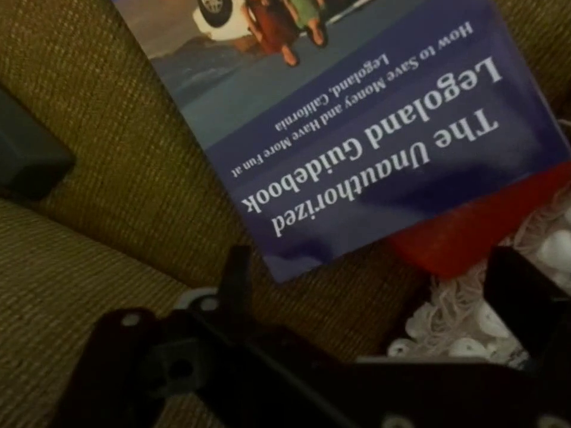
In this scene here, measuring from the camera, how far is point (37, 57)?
25.2 cm

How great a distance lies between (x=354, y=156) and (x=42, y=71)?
18.8 centimetres

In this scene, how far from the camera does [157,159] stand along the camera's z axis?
0.264 m

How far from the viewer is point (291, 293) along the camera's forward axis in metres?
0.290

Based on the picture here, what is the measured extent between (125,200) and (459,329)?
0.676ft

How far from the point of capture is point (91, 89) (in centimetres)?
25.5

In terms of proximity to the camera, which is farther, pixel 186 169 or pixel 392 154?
pixel 186 169

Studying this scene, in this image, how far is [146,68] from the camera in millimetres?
248

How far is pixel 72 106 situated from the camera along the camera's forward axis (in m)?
0.260

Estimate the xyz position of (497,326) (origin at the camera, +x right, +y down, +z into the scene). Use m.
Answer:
(0.091, 0.048, 0.188)

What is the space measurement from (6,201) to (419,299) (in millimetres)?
271

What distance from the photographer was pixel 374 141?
20.9 centimetres

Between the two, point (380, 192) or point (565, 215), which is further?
point (380, 192)

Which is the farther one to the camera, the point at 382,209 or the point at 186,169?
the point at 186,169

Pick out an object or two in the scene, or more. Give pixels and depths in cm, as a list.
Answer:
- book (376, 154): 21.0 cm
- red-orange cup (466, 228): 21.6 cm

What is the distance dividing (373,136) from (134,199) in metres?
0.155

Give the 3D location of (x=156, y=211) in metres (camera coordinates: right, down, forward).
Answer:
(-0.082, -0.001, 0.276)

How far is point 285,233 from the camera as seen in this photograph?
0.788 feet
